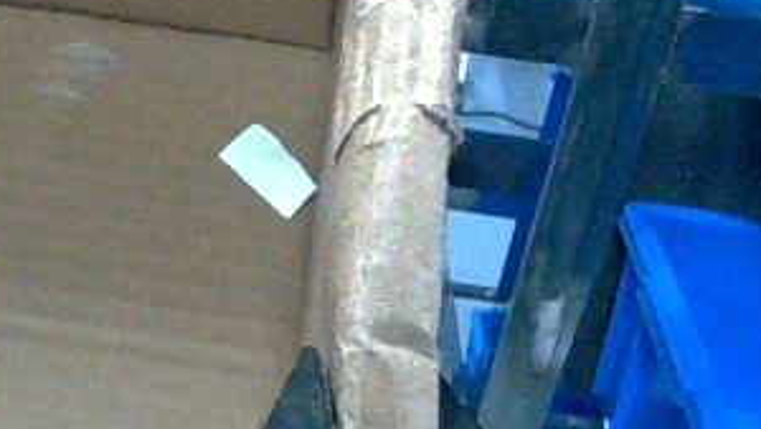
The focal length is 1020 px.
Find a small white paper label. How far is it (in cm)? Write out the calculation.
Pixel: (267, 168)
Endpoints: (237, 136), (305, 205)
Span in pixels = √((305 - 237)² + (205 - 136)²) = 97 px
Physical span ≈ 3.0 cm
Depth = focal length · physical span / span in pixels = 1020 · 3.0 / 97 = 31.5 cm
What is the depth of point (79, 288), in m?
0.28
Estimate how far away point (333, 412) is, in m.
0.08
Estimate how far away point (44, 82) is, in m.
0.32
